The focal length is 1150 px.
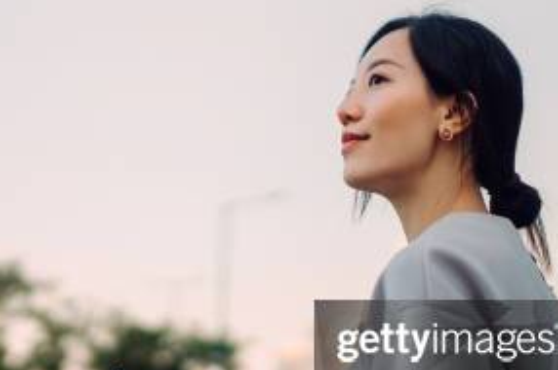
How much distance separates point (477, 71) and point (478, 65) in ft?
0.04

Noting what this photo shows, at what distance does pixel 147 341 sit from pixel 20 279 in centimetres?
703

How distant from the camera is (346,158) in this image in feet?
5.88

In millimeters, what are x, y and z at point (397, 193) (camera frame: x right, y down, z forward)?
(181, 14, 1785)

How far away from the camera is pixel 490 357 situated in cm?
148

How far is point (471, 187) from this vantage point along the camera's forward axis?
180 centimetres

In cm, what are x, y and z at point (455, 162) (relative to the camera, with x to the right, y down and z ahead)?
(27, -3, 179)

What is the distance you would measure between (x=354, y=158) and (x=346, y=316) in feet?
0.88

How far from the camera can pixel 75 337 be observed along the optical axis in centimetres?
5202

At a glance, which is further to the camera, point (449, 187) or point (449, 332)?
point (449, 187)

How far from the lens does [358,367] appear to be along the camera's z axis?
1.59 metres

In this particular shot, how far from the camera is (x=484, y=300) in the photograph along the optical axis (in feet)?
5.03

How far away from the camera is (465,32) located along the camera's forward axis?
1855 millimetres

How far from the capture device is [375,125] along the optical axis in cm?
178

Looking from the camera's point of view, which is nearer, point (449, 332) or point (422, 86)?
point (449, 332)

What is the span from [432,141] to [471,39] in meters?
0.19

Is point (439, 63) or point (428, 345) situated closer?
point (428, 345)

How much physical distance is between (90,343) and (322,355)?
5186 cm

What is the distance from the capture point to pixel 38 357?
50.4m

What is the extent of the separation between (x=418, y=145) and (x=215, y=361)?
142 ft

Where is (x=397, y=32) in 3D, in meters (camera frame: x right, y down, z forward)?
(0.19, -0.25, 1.89)
